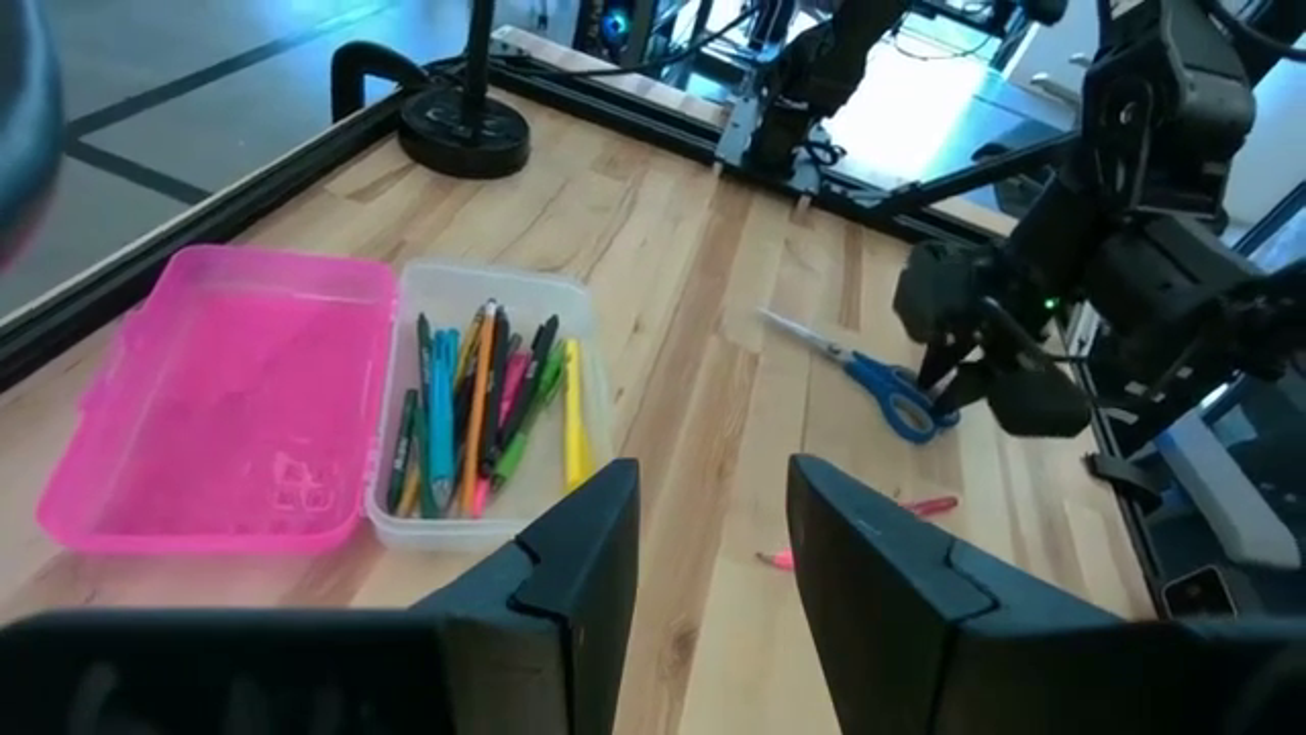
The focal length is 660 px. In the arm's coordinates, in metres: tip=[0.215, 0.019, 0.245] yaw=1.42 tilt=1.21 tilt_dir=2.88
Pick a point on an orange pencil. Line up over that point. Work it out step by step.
Orange pencil: pixel (492, 307)
Going straight down, the gripper lands: below the image
Offset right in the image ≈ -0.070 m
Offset up in the image ≈ 0.319 m
Image right, in the arm's axes = (cos(yaw), sin(yaw)) = (cos(1.42), sin(1.42)) = (0.150, 0.989)
Image up, in the arm's axes = (-sin(yaw), cos(yaw)) = (-0.989, 0.150)
Move = offset right × image right + offset up × image up = -0.070 × (0.150, 0.989) + 0.319 × (-0.989, 0.150) = (-0.326, -0.021) m
Goal = tip + move = (0.215, 0.019) + (-0.326, -0.021) = (-0.111, -0.002) m
Length of the move = √((-0.326)² + (-0.021)²) = 0.327 m
Already lined up (within 0.02 m)? 0.327 ≥ 0.02, so no
